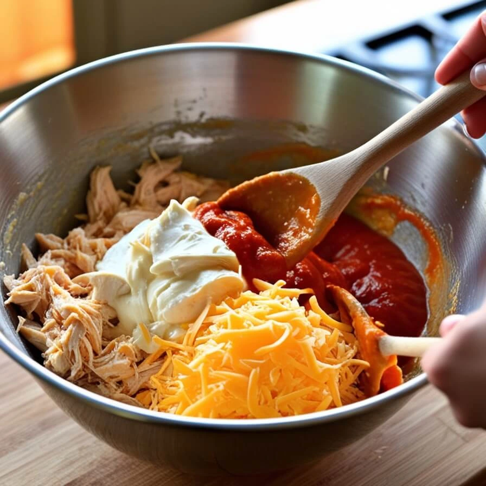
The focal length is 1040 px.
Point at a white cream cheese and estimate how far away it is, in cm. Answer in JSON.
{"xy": [165, 275], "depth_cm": 57.3}
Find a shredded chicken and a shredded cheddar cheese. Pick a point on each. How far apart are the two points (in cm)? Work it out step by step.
Shredded chicken: pixel (77, 255), depth ~ 61.3 cm
Shredded cheddar cheese: pixel (257, 360), depth ~ 51.6 cm
Difference across the image ~ 11.6 cm
Depth difference = 61.3 - 51.6 = 9.7 cm
Distance = sqrt(difference across the image**2 + depth difference**2) = sqrt(11.6**2 + 9.7**2) = 15.1 cm
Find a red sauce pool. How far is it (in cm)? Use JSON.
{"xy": [332, 266], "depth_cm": 63.6}
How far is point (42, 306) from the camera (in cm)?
57.1
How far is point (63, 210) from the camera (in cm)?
64.7
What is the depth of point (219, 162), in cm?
69.4
